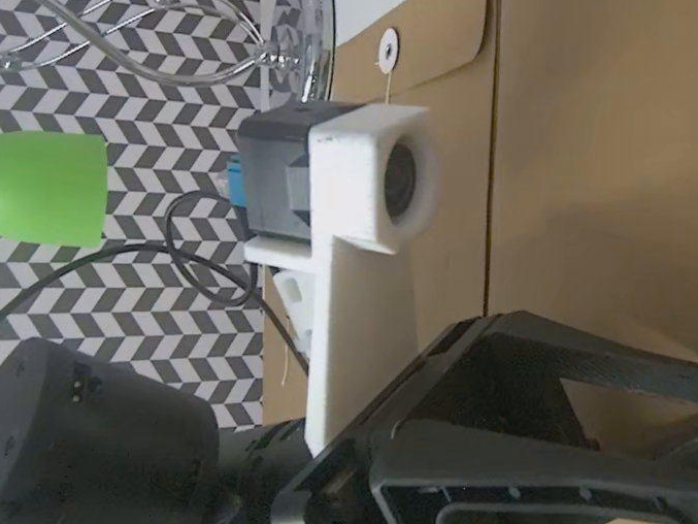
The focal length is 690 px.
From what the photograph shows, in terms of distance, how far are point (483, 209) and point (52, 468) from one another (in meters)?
0.182

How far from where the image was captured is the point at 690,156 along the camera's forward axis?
0.182m

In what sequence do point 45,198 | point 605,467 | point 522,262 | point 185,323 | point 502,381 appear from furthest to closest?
point 185,323, point 45,198, point 522,262, point 502,381, point 605,467

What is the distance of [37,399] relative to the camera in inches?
7.87

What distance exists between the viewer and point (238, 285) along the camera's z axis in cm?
81.6

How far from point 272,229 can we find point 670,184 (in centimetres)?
11.2

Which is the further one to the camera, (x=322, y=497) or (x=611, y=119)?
(x=611, y=119)

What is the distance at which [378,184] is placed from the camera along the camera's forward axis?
0.162 metres

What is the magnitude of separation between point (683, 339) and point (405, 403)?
7.9 cm

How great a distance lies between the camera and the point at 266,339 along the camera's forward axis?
73.7 cm

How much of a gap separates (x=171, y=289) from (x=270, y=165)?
2.113ft

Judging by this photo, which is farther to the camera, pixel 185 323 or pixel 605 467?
pixel 185 323

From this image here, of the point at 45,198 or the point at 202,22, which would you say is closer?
the point at 45,198

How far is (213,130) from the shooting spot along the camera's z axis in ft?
2.662

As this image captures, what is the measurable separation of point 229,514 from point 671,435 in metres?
0.131

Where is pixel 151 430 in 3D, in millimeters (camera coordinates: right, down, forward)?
(-58, 47, 215)

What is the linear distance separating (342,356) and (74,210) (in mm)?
397

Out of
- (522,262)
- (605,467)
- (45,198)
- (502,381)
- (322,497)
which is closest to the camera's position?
(605,467)

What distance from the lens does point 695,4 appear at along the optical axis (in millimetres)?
178

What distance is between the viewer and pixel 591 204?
0.223 metres

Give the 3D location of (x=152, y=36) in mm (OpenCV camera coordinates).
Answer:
(-219, -241, 791)

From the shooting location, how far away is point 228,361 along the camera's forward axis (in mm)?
823

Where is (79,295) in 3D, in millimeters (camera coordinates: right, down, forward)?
(-283, 33, 761)
